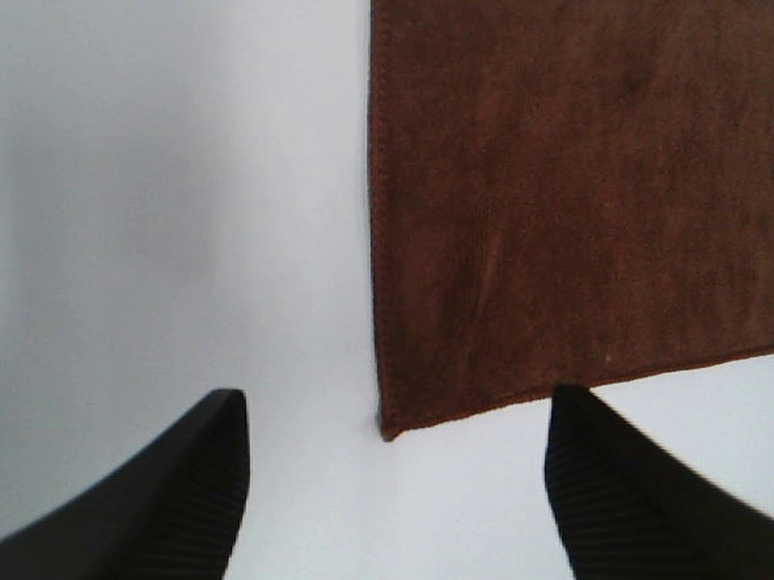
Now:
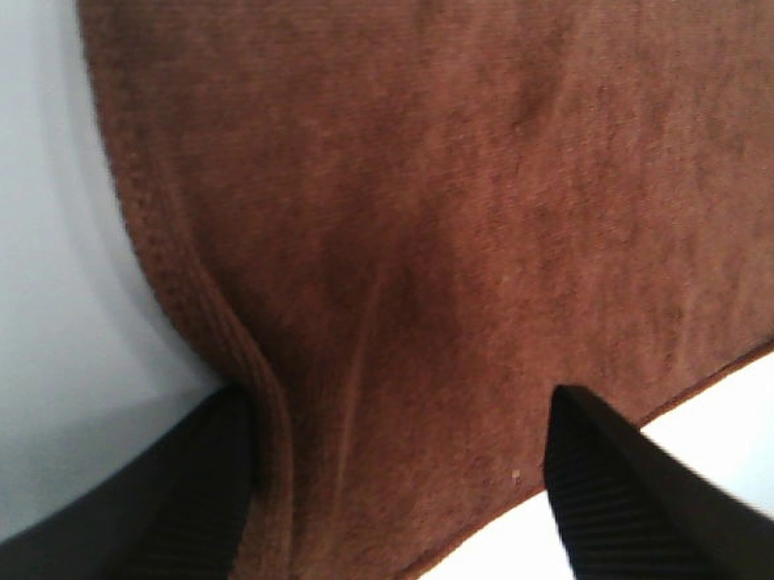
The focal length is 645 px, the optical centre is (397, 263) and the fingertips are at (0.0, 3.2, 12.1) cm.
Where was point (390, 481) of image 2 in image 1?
[516, 324]
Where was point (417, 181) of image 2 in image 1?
[548, 120]
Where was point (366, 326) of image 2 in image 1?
[508, 211]
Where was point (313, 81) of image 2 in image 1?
[489, 45]
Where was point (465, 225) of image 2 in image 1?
[580, 158]
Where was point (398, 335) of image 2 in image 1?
[529, 221]
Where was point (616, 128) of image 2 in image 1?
[699, 116]
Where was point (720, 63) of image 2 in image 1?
out of view
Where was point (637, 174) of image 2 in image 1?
[716, 154]
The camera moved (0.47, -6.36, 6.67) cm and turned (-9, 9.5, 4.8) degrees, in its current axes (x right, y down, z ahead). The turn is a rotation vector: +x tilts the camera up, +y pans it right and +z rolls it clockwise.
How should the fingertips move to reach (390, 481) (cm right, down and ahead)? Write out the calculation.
Match in image 1: (516, 324)
Lens distortion: small
With the camera's turn undone = (516, 324) rotated by (9, -9.5, -4.8) degrees = (408, 217)
Parallax in y = 217 - 481 = -264 px
Pixels from centre = 217 - 263 = -46 px
Depth = (focal length · move down - pixels from centre · move ahead) / parallax = (645 · (-6.36) - (-46) · 6.67) / (-264) = (-4102.2 - (-306.82)) / (-264) = -3795.38 / (-264) = 14.4 cm
Right of the camera = (x - centre x) · depth / focal length = (390 - 397) · 14.4 / 645 = -0.2 cm
Down from the camera = (y - centre y) · depth / focal length = (481 - 263) · 14.4 / 645 = 4.9 cm
From the fingertips = (right, down, depth) - fingertips = (-0.2, 4.9, 14.4) - (0.0, 3.2, 12.1) = (-0.2, 1.7, 2.3) cm
Would the fingertips close on that exact spot? no
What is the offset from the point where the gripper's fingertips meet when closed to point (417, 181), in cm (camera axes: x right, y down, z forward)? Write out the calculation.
Match in image 1: (548, 120)
Lens distortion: small
With the camera's turn undone = (548, 120) rotated by (9, -9.5, -4.8) degrees = (426, 5)
Parallax in y = 5 - 181 = -176 px
Pixels from centre = 5 - 263 = -258 px
Depth = (focal length · move down - pixels from centre · move ahead) / parallax = (645 · (-6.36) - (-258) · 6.67) / (-176) = (-4102.2 - (-1720.86)) / (-176) = -2381.34 / (-176) = 13.5 cm
Right of the camera = (x - centre x) · depth / focal length = (417 - 397) · 13.5 / 645 = 0.4 cm
Down from the camera = (y - centre y) · depth / focal length = (181 - 263) · 13.5 / 645 = -1.7 cm
From the fingertips = (right, down, depth) - fingertips = (0.4, -1.7, 13.5) - (0.0, 3.2, 12.1) = (0.4, -4.9, 1.4) cm
Would the fingertips close on that exact spot? no
